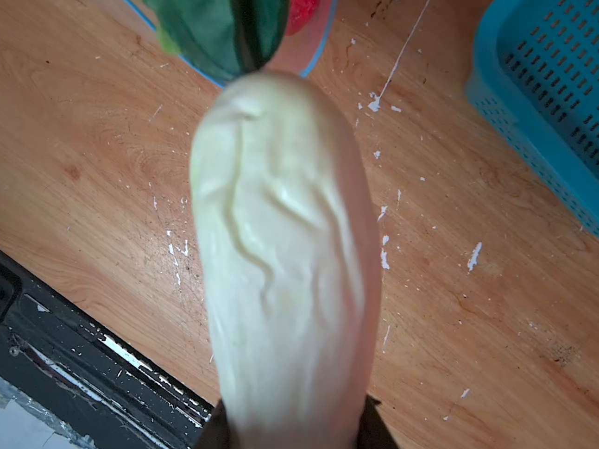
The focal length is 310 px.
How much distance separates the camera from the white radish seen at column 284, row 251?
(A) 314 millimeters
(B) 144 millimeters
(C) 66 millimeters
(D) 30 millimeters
(C) 66 millimeters
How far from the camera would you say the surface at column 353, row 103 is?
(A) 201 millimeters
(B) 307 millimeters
(B) 307 millimeters
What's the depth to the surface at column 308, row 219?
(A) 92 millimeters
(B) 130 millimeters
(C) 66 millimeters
(C) 66 millimeters
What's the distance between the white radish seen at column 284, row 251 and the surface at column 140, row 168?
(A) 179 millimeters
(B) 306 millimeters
(B) 306 millimeters
